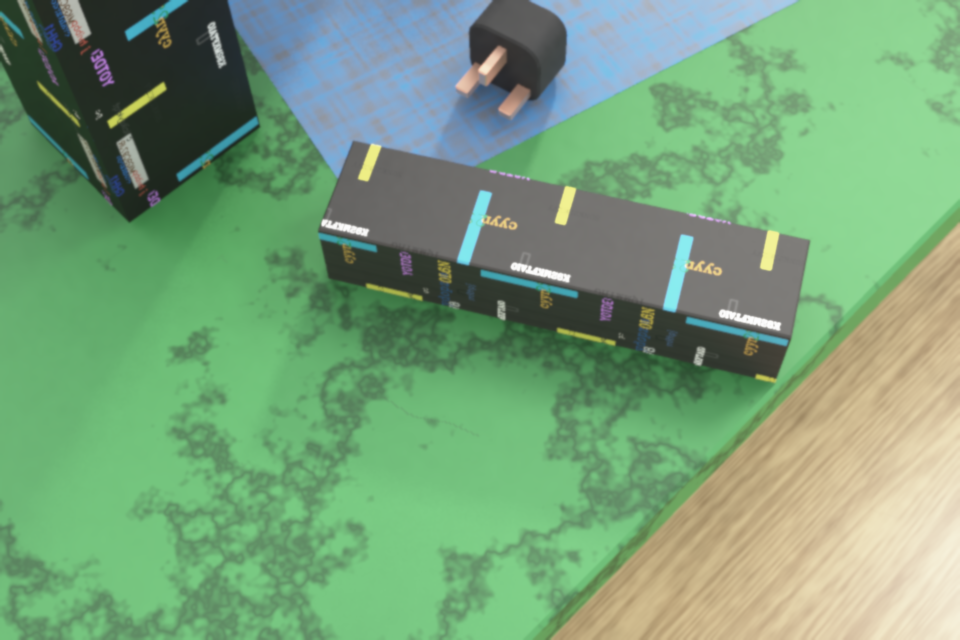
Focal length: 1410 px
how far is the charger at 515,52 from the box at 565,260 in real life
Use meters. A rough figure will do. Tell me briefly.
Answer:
Around 0.11 metres, point to point.
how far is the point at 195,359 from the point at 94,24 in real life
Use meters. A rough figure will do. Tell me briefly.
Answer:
Around 0.14 metres, point to point.
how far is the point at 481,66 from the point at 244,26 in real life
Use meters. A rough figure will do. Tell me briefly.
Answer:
Around 0.12 metres, point to point.
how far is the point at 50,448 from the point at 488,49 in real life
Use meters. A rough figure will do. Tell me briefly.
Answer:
Around 0.24 metres, point to point.
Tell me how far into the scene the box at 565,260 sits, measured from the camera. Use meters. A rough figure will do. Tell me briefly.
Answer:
Estimated at 0.53 metres.
